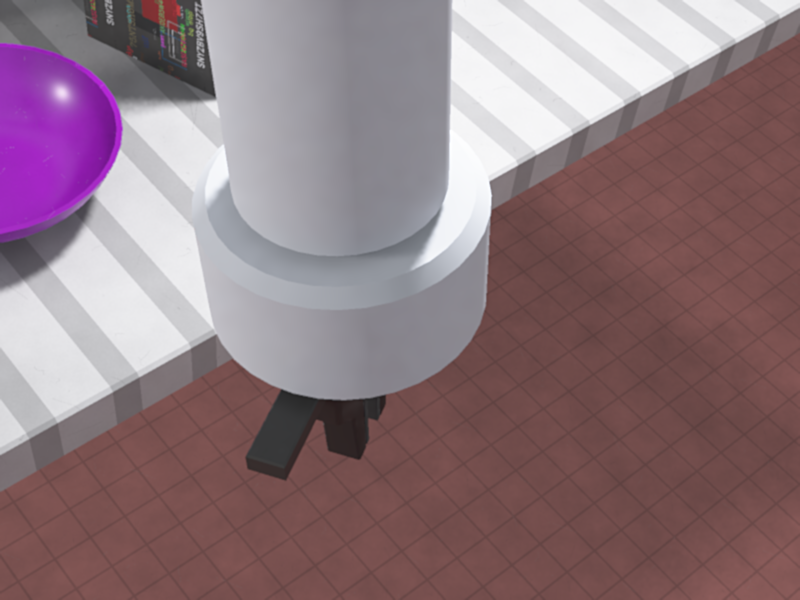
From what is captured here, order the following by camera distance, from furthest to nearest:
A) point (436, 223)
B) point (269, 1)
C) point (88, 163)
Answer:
point (88, 163) → point (436, 223) → point (269, 1)

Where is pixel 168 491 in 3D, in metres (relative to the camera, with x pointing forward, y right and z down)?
(1.470, -0.262, 0.217)

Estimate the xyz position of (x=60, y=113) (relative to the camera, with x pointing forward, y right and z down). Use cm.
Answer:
(65.5, -17.1, -9.4)

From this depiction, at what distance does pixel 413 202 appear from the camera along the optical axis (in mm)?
277

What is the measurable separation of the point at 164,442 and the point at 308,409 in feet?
4.066

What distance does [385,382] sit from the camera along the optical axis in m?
0.300

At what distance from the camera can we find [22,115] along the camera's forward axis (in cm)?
65.9

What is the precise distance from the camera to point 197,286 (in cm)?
61.1

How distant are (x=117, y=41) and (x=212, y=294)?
43.9cm

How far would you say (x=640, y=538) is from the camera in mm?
1488

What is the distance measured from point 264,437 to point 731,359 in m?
1.440

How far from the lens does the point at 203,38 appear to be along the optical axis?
665 mm

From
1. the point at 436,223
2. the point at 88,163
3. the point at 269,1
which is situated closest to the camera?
the point at 269,1

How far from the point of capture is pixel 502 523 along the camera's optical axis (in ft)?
4.869

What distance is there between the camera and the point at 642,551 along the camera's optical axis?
58.18 inches

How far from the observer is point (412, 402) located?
1.578m

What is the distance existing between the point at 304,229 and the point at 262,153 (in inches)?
0.80

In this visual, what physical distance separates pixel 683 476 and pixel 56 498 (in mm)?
728

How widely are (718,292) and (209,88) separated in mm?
1176

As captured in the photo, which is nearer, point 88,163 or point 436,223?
point 436,223

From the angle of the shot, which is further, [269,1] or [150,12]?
[150,12]

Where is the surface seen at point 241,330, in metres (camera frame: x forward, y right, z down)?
(0.297, -0.036, 0.007)

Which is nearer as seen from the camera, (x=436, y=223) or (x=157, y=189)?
(x=436, y=223)
